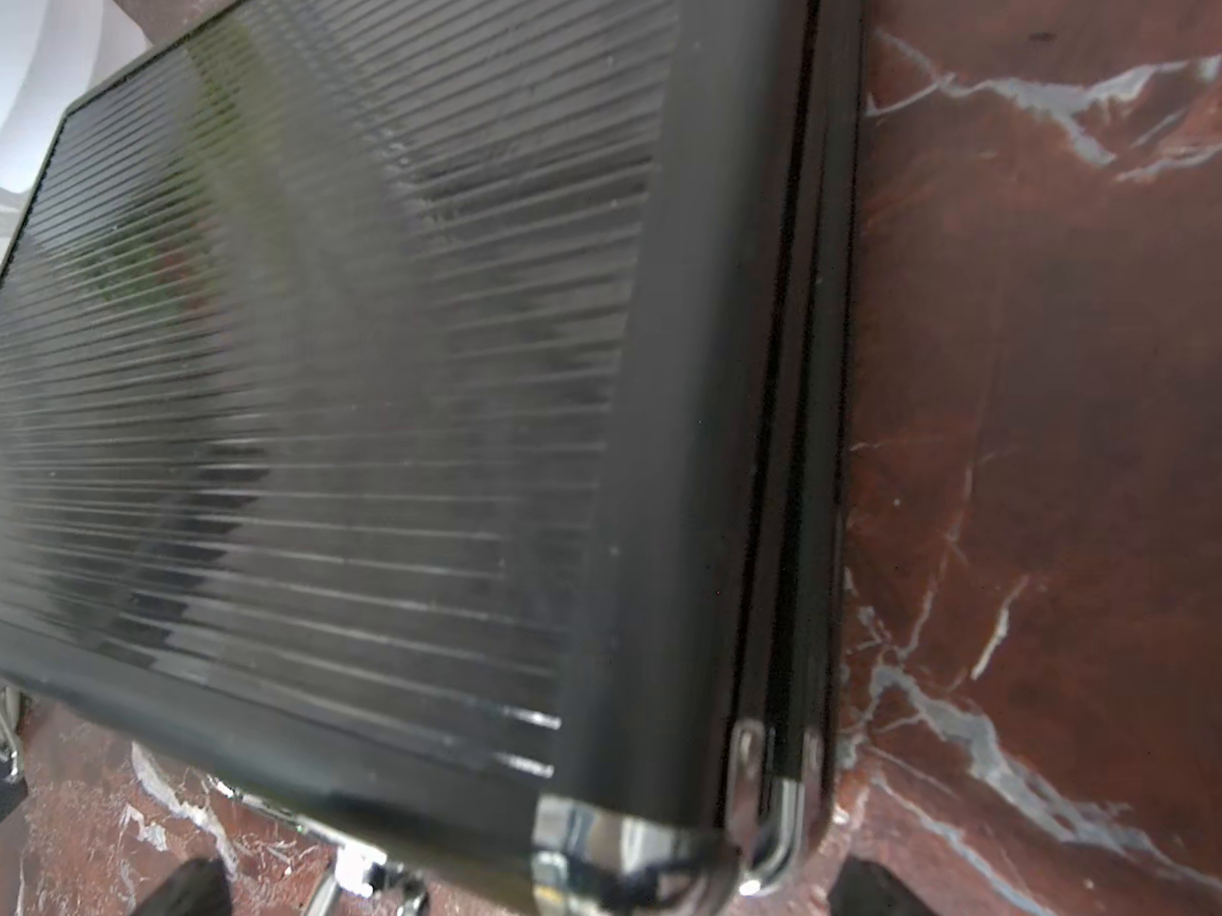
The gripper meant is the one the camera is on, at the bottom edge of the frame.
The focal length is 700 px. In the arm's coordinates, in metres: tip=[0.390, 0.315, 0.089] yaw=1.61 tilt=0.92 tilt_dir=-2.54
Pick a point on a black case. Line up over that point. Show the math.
Black case: pixel (376, 485)
Spot straight below the gripper: (527, 891)
Offset right in the image ≈ -0.034 m
Offset up in the image ≈ 0.058 m
Image right, in the arm's axes = (cos(yaw), sin(yaw)) = (cos(1.61), sin(1.61)) = (-0.039, 0.999)
Image up, in the arm's axes = (-sin(yaw), cos(yaw)) = (-0.999, -0.039)
Move = offset right × image right + offset up × image up = -0.034 × (-0.039, 0.999) + 0.058 × (-0.999, -0.039) = (-0.057, -0.036) m
New position = tip + move = (0.390, 0.315) + (-0.057, -0.036) = (0.333, 0.279) m
Distance to move = √((-0.057)² + (-0.036)²) = 0.067 m
Already lined up (within 0.02 m)? 0.067 ≥ 0.02, so no
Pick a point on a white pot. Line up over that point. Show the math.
White pot: pixel (3, 32)
Spot straight below the gripper: (527, 891)
Offset right in the image ≈ -0.269 m
Offset up in the image ≈ 0.286 m
Image right, in the arm's axes = (cos(yaw), sin(yaw)) = (cos(1.61), sin(1.61)) = (-0.039, 0.999)
Image up, in the arm's axes = (-sin(yaw), cos(yaw)) = (-0.999, -0.039)
Move = offset right × image right + offset up × image up = -0.269 × (-0.039, 0.999) + 0.286 × (-0.999, -0.039) = (-0.275, -0.280) m
New position = tip + move = (0.390, 0.315) + (-0.275, -0.280) = (0.115, 0.035) m
Distance to move = √((-0.275)² + (-0.280)²) = 0.392 m
Already lined up (within 0.02 m)? 0.392 ≥ 0.02, so no
